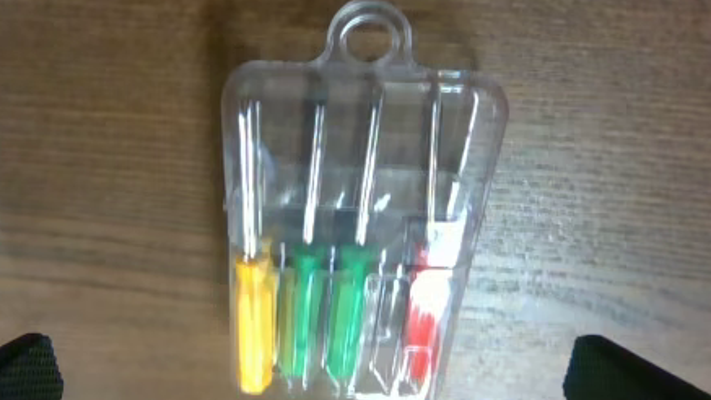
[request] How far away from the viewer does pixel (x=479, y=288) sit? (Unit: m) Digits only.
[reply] 0.187
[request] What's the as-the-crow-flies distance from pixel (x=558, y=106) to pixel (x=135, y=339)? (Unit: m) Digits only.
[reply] 0.166
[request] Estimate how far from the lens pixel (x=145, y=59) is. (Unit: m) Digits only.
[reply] 0.140
